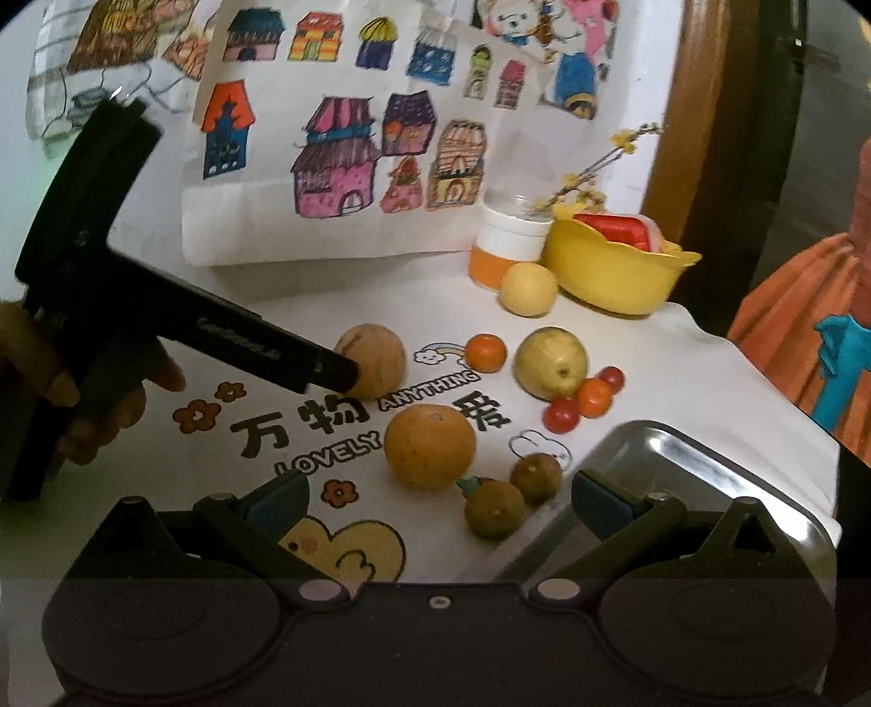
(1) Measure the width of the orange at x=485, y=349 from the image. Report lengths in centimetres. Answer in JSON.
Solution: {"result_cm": 3.2}
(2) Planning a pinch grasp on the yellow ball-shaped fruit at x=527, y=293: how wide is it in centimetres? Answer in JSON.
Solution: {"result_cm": 5.7}
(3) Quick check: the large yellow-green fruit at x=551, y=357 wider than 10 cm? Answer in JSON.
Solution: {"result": false}
